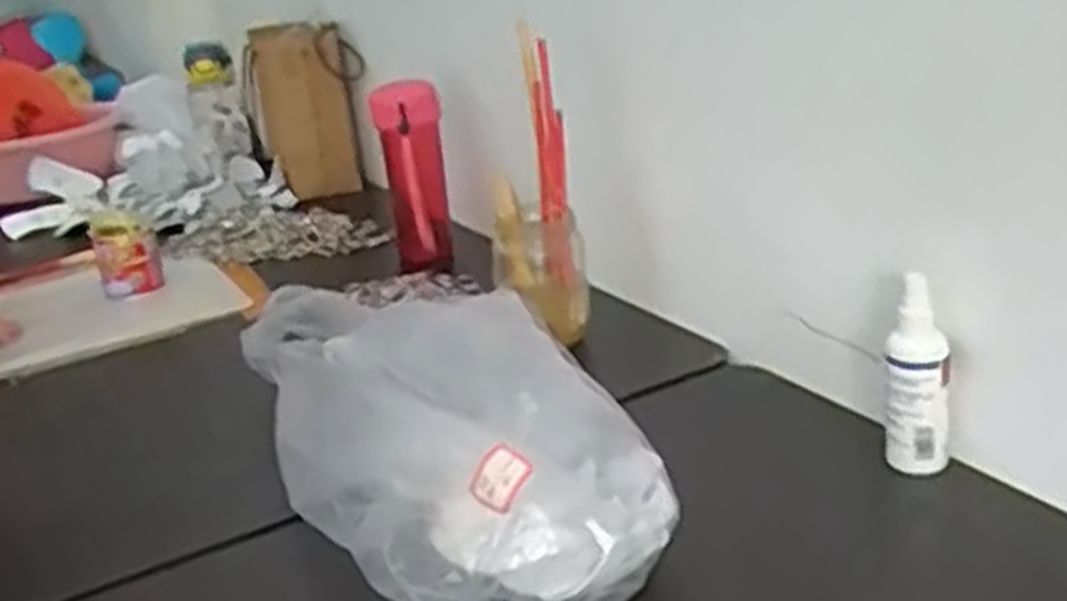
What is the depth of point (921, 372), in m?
0.697
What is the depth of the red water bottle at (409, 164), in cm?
119.1
